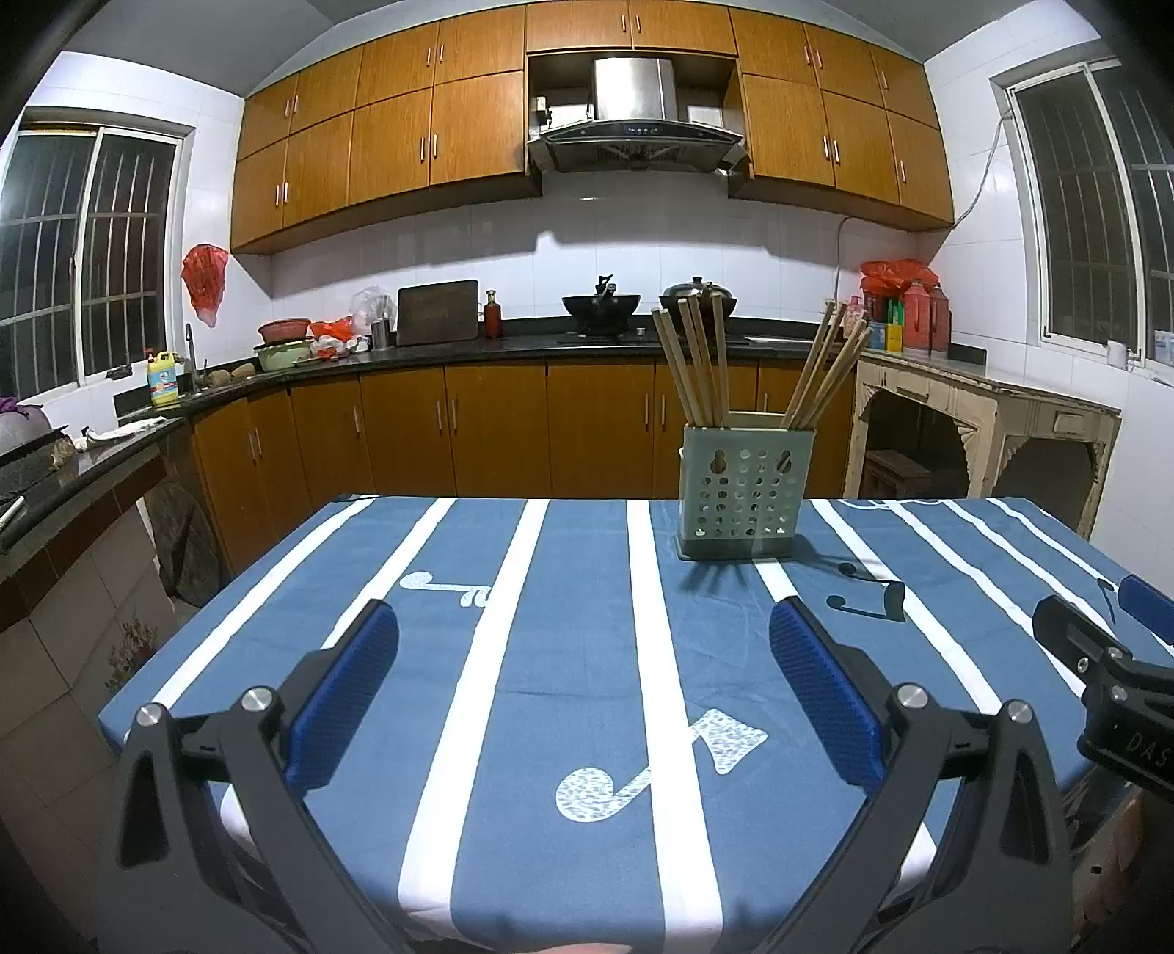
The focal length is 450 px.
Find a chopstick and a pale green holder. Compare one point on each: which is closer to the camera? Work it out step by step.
Chopstick: at (662, 319), depth ≈ 33.5 cm
Pale green holder: at (743, 475), depth ≈ 41.7 cm
Compare the depths: 33.5 < 41.7
Closer to the camera: chopstick
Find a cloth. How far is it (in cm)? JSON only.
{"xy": [499, 809], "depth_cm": 19.8}
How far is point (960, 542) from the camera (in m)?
0.437
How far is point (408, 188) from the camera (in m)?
1.490
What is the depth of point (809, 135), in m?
1.300
